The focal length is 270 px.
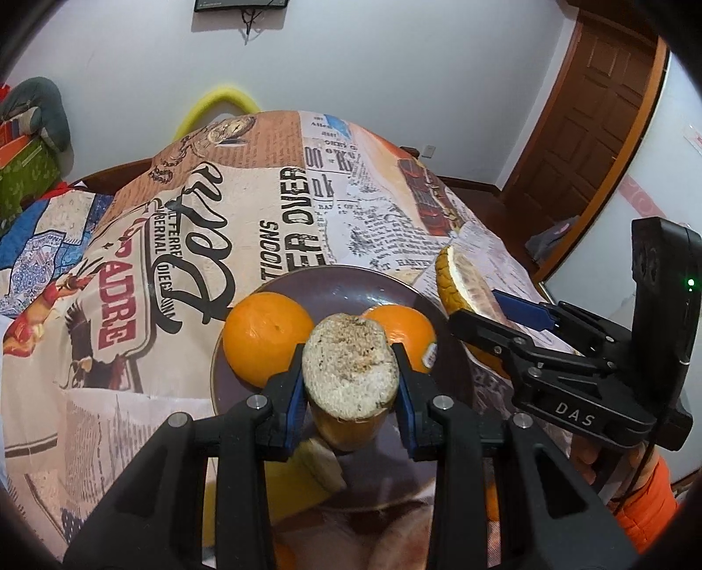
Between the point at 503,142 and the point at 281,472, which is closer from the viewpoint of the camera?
the point at 281,472

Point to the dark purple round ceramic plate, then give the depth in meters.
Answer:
(351, 285), 0.231 meters

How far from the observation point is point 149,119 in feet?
2.705

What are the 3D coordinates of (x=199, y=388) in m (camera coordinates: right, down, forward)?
(-0.106, 0.073, 0.156)

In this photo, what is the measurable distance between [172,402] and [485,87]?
2016 millimetres

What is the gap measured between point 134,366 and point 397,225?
1.070 feet

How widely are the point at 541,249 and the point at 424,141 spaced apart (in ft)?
3.355

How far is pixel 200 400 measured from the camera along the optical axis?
15.1 centimetres

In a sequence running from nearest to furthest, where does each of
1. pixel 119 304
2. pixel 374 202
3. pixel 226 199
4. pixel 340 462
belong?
pixel 340 462 < pixel 119 304 < pixel 226 199 < pixel 374 202

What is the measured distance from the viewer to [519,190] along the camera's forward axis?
181.8 centimetres

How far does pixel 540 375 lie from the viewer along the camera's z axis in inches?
3.48

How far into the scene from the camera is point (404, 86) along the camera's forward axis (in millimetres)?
1174

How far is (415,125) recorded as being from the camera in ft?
4.623

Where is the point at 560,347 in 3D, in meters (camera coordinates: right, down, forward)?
(0.283, 0.087, 0.279)

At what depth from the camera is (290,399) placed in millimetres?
81

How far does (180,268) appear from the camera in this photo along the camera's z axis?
23.0 centimetres

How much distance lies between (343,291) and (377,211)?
0.597 feet

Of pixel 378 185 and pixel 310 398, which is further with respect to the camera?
pixel 378 185
